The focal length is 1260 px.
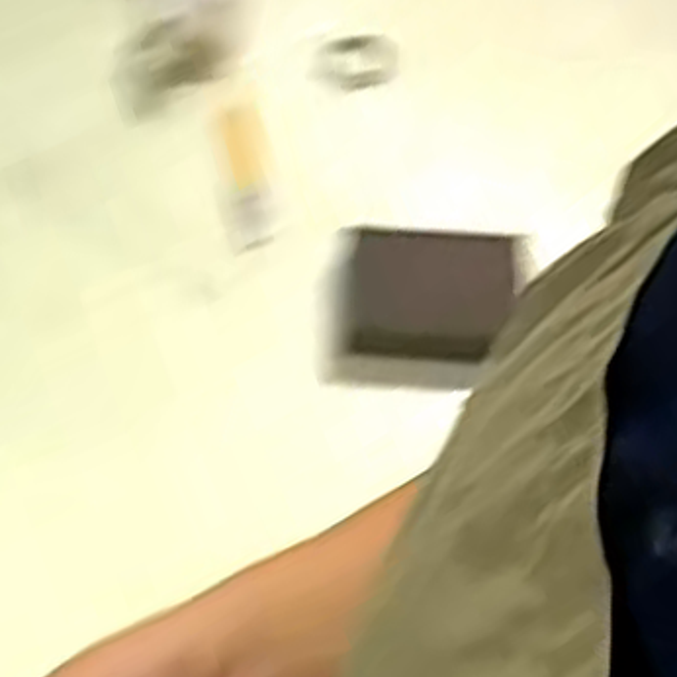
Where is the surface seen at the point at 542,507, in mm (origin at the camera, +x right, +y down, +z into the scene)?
(38, 32, 237)

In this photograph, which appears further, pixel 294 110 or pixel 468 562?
pixel 294 110

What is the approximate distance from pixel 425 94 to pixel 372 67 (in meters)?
0.035

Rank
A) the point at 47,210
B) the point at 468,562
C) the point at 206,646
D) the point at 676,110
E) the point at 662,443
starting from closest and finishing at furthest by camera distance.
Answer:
the point at 662,443
the point at 468,562
the point at 206,646
the point at 47,210
the point at 676,110

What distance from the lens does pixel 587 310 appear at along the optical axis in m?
0.276

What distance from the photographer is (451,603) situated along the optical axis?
0.816 ft

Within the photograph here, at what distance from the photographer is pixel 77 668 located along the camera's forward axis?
0.419 m

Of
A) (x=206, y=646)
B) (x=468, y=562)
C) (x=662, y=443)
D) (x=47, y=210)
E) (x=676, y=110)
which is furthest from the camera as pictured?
(x=676, y=110)

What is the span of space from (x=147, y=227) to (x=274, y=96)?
0.351 feet

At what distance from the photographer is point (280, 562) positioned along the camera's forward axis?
0.447 meters

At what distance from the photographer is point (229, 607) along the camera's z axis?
0.430 meters

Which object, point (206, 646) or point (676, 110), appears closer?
point (206, 646)

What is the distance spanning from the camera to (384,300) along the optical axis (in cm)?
64.8

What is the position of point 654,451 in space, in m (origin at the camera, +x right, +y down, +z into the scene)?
(0.055, 0.020, 0.223)

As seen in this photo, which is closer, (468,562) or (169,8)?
(468,562)

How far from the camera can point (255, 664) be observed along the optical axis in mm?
423

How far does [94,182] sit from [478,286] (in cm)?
22.1

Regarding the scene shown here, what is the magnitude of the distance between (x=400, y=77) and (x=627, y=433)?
21.04 inches

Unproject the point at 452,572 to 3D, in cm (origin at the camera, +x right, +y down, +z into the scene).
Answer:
(2.3, 4.7, 25.3)

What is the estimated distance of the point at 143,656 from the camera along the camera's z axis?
1.371 ft

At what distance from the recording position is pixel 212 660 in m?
0.419

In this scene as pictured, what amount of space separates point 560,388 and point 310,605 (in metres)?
0.197

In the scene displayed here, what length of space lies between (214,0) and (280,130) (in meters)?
0.093
